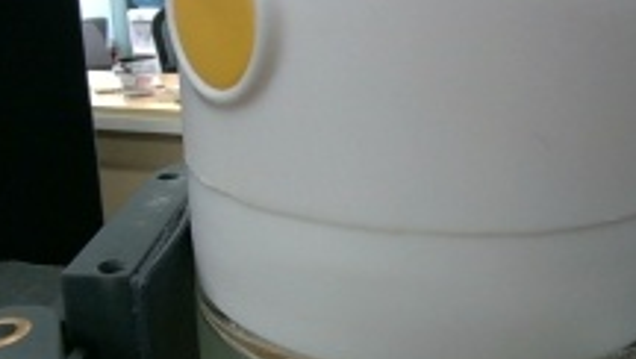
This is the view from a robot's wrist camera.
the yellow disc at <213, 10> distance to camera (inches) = 2.4
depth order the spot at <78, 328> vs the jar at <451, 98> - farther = spot at <78, 328>
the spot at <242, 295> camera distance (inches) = 2.8
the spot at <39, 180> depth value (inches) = 51.0
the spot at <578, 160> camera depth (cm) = 5.7
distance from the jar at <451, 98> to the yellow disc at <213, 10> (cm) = 2.4
